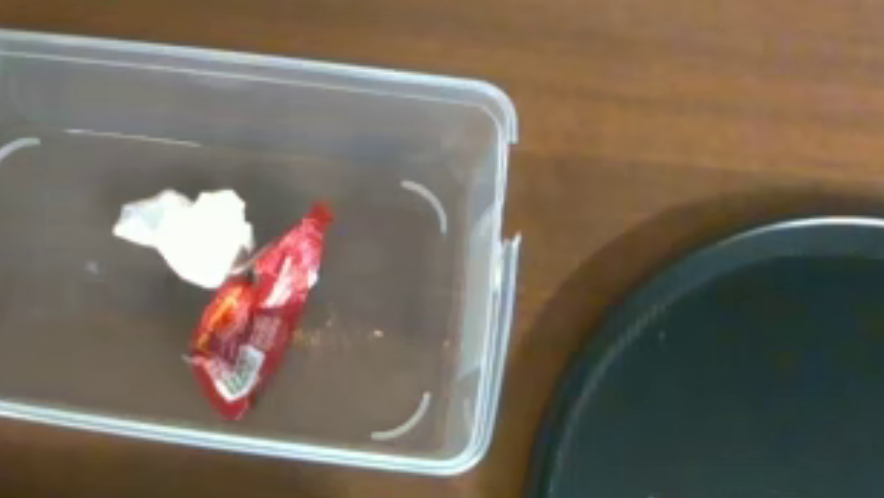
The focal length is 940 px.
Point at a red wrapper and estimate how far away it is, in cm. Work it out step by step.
Location: (249, 323)
Endpoints: (213, 402), (288, 231)
Size in the image = sqrt((288 - 213)^2 + (402 - 231)^2) = 187 px
True size ≈ 9.7 cm
Depth = focal length * true size / size in the image = 940 * 9.7 / 187 = 48.8 cm
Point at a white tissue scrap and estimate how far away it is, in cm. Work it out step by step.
Location: (197, 228)
Endpoints: (152, 199), (244, 259)
Size in the image = sqrt((244 - 152)^2 + (259 - 199)^2) = 110 px
True size ≈ 5.9 cm
Depth = focal length * true size / size in the image = 940 * 5.9 / 110 = 50.4 cm
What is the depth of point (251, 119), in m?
0.529
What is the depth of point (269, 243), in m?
0.488
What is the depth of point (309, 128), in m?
0.522
